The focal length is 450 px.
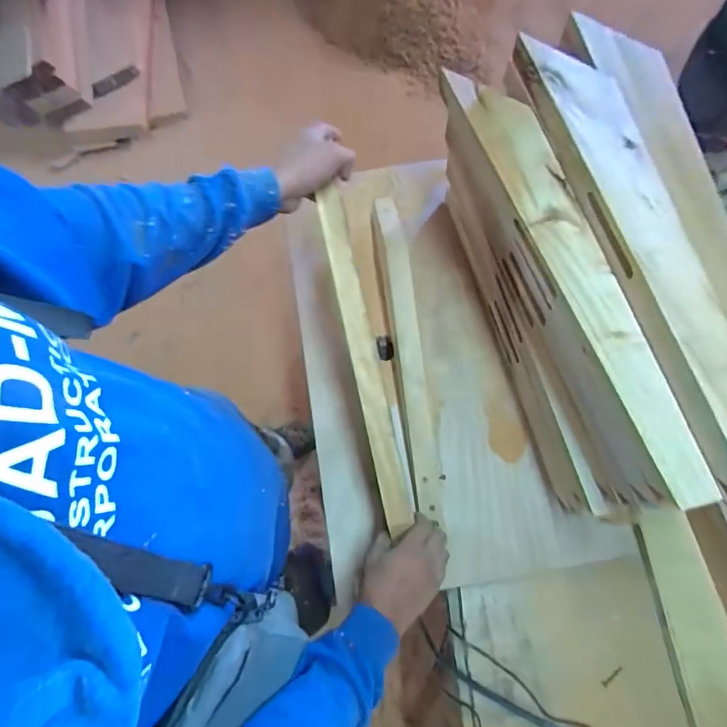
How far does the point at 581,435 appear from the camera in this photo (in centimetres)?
52.4

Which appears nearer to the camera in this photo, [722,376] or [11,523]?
[11,523]

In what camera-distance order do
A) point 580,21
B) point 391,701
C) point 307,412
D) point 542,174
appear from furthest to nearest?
point 307,412, point 391,701, point 580,21, point 542,174

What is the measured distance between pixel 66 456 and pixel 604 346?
0.45 m

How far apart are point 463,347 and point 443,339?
34 millimetres

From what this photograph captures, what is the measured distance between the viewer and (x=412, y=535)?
0.53 m

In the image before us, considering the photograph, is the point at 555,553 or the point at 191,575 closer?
the point at 191,575

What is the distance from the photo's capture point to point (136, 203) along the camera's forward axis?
0.41 m

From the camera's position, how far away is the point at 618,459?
0.46m

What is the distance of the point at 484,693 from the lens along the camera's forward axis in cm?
58.5

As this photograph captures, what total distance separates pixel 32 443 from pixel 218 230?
0.30 m

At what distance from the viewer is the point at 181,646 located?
11.39 inches

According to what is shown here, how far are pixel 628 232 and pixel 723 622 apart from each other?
0.51m

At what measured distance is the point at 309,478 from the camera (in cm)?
136.6

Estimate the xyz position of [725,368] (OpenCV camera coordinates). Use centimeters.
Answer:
(32.0, 0.4, 39.5)

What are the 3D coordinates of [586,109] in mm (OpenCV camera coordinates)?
(248, -282, 497)

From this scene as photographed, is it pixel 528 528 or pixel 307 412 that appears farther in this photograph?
pixel 307 412

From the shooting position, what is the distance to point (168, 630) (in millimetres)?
275

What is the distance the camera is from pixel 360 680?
1.407 feet

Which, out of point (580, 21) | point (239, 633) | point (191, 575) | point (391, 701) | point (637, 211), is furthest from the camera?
point (391, 701)

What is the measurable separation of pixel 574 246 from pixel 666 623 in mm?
512

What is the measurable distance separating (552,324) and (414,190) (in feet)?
1.42

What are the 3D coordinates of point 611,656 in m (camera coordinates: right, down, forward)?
(0.331, 0.390, 0.595)
